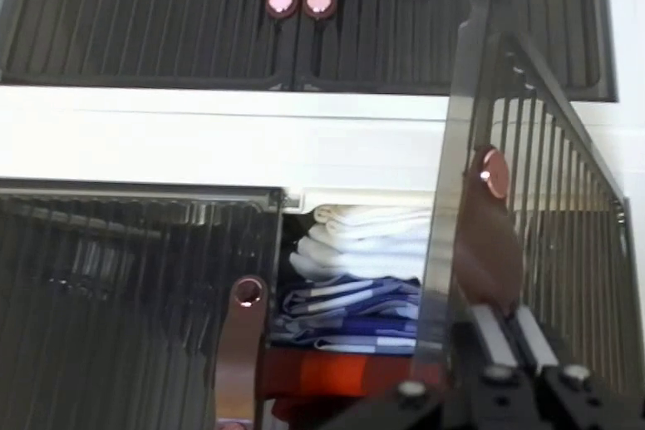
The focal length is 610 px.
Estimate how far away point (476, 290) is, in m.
0.165
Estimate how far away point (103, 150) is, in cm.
35.9
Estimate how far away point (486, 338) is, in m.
0.149
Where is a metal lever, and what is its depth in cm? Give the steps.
Pixel: (246, 313)
Edges: (214, 365), (257, 370)
Span in the image = √((257 - 214)² + (370 - 365)²) = 43 px
True span ≈ 2.1 cm
Distance from the camera = focal length · true span / span in the image = 610 · 2.1 / 43 = 29.8 cm
